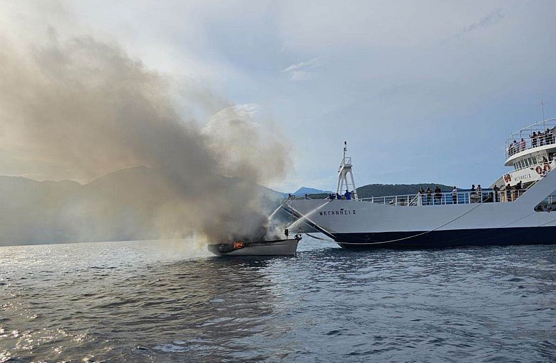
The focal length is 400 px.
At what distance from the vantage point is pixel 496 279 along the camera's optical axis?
19312 millimetres

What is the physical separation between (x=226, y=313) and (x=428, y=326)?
656 centimetres

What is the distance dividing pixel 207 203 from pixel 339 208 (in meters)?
12.7

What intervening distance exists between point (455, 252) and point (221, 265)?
19304 mm

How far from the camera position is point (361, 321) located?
12.4 metres

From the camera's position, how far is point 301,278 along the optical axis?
2239cm

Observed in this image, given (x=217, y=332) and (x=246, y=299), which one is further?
(x=246, y=299)

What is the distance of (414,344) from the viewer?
9.92 m

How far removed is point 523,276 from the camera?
1969 cm

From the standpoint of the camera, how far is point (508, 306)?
44.9 ft

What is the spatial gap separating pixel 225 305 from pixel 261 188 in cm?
2360

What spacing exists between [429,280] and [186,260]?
2457 cm

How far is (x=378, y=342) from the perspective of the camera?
10.2 meters

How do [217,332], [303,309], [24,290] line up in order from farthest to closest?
[24,290] → [303,309] → [217,332]

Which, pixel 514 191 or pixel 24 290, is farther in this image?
pixel 514 191

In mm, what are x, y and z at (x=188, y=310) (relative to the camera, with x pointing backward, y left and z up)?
(-14656, 3305, -4728)

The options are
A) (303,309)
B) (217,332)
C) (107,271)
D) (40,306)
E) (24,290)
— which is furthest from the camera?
(107,271)

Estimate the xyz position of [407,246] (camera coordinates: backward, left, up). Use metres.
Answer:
(-38.41, -12.48, -6.23)

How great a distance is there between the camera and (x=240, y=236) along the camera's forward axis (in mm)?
37938

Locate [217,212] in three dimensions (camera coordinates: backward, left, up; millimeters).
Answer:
(-36500, 5536, -2870)

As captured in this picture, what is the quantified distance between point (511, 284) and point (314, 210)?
23.1 meters

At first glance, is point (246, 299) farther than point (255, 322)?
Yes

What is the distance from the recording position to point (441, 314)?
42.4 ft
